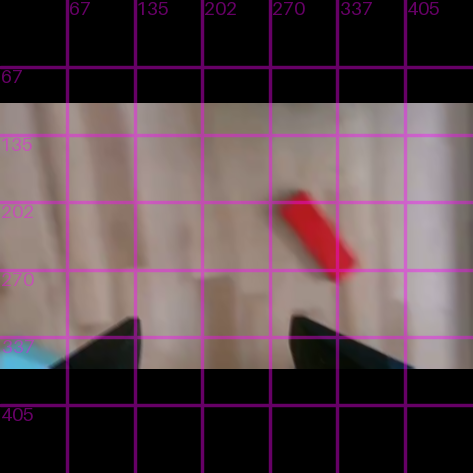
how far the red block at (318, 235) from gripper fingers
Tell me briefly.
The red block at (318, 235) sits 22.8 centimeters from the gripper's fingertips.
